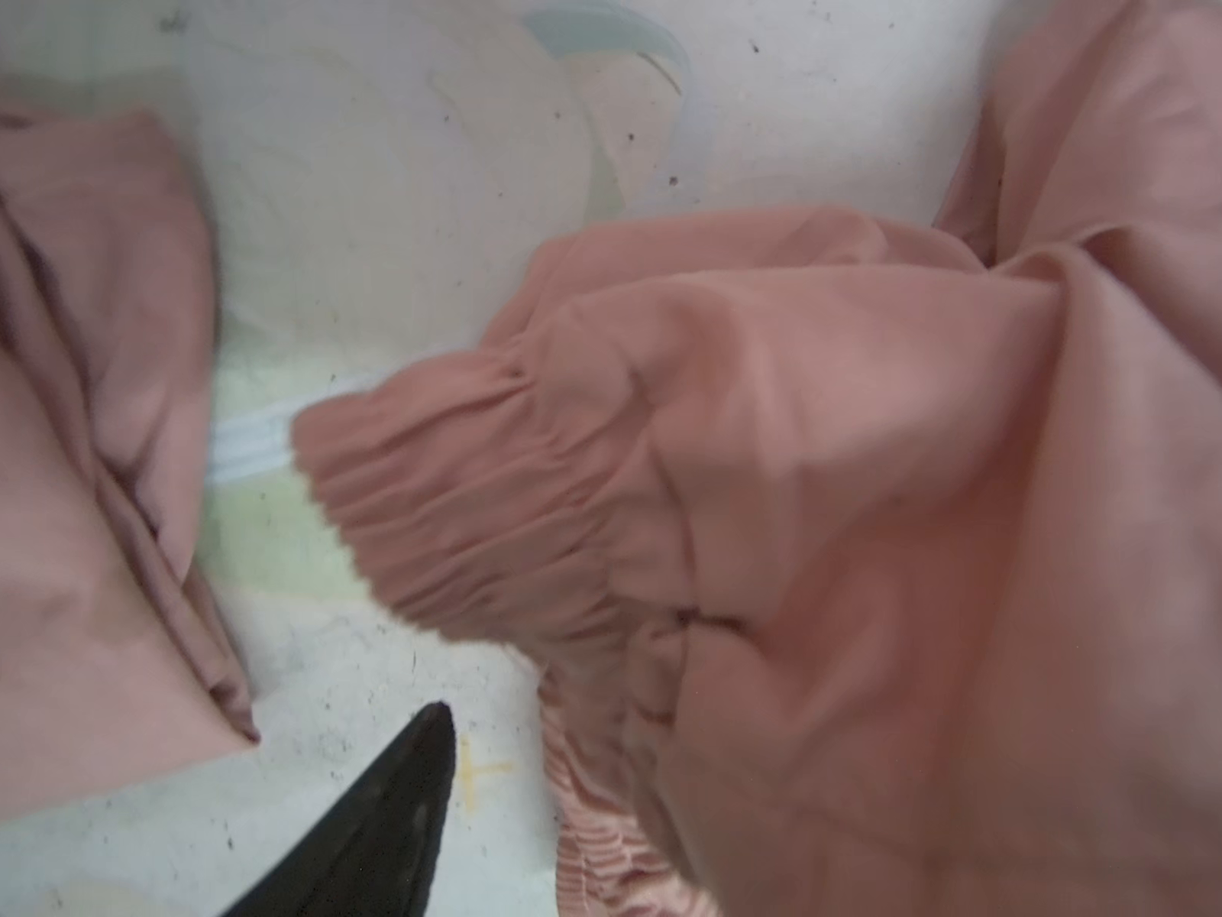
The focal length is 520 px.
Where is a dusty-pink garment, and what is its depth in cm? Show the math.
Position in the image: (83, 676)
Endpoints: (87, 121), (87, 792)
Size in pixels = 792 − 121 = 671 px
Actual size ≈ 17.7 cm
Depth = focal length × actual size / size in pixels = 520 × 17.7 / 671 = 13.7 cm
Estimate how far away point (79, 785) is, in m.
0.150
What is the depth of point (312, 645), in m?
0.180
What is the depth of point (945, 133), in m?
0.193
